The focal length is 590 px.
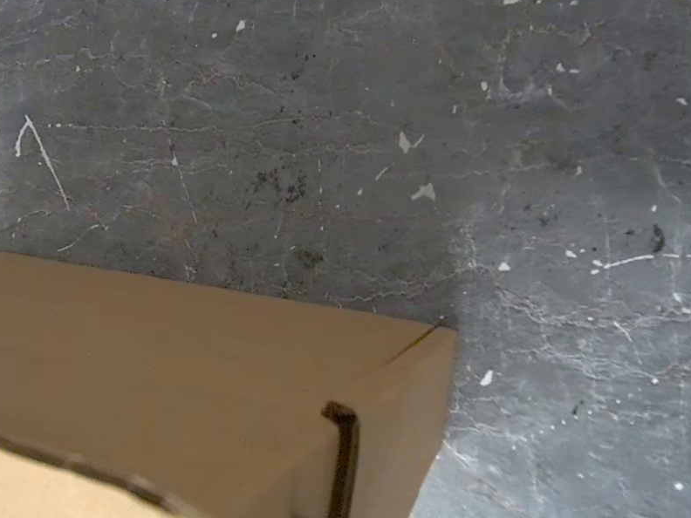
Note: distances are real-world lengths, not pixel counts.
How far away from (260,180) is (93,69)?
13.1 centimetres

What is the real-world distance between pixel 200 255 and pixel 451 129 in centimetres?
14.0

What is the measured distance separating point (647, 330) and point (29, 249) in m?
0.323

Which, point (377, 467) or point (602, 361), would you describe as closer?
point (377, 467)

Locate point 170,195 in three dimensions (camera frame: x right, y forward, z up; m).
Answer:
(-0.097, 0.310, 0.033)

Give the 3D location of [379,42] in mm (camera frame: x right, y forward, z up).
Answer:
(15, 281, 99)

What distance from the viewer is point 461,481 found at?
26.2 centimetres

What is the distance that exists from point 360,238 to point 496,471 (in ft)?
0.357

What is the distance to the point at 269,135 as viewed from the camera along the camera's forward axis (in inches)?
11.63

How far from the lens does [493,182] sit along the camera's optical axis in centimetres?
26.3

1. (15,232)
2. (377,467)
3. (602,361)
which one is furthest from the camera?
(15,232)

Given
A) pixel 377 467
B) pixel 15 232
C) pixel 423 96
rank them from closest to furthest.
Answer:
pixel 377 467, pixel 423 96, pixel 15 232

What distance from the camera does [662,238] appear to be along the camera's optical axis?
24.4 centimetres

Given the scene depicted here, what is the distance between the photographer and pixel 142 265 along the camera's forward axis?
31.3 cm

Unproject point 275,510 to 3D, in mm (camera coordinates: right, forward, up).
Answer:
(-11, 93, -36)

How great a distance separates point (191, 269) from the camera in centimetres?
30.5

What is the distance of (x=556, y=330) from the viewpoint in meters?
0.254

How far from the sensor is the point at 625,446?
24.5 centimetres

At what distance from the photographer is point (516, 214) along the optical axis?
0.260 meters

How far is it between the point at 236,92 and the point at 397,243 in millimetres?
114

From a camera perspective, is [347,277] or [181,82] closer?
[347,277]

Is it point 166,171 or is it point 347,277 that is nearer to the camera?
point 347,277

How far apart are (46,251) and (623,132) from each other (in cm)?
30.6
